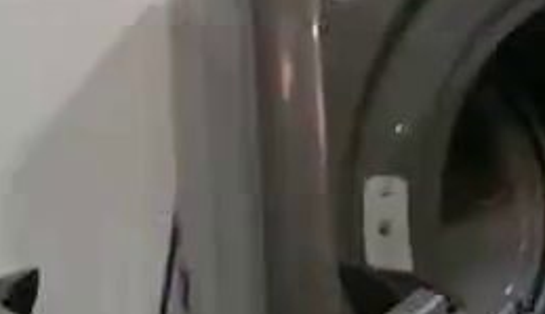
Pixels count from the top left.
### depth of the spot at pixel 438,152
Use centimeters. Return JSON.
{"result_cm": 58.2}

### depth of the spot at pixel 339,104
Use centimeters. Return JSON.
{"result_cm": 55.6}

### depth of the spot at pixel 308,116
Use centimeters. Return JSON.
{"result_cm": 55.4}

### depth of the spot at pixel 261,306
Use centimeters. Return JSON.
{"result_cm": 57.1}

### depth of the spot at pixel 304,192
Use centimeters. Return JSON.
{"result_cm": 55.3}

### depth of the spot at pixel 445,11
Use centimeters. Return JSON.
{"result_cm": 57.9}

